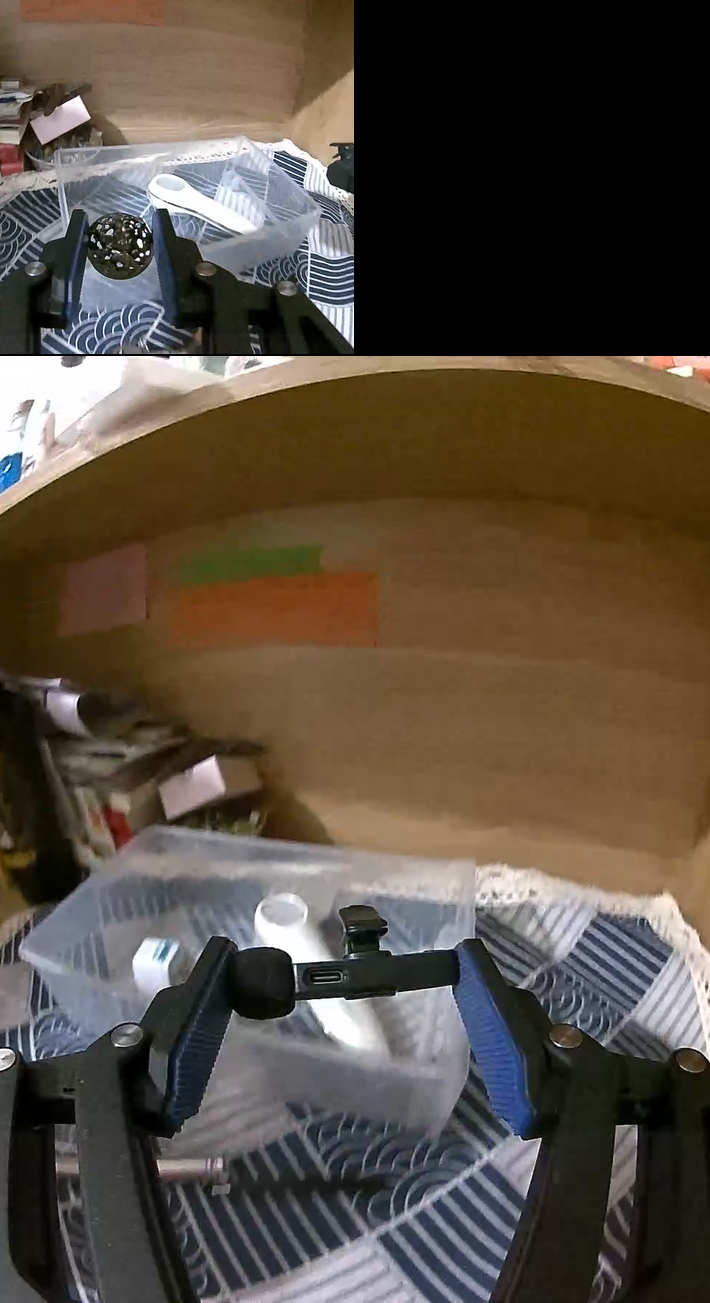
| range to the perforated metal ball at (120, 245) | 11.1 cm |
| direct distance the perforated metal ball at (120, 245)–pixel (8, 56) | 33.2 cm |
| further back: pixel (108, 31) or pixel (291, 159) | pixel (291, 159) |
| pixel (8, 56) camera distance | 29.0 cm |
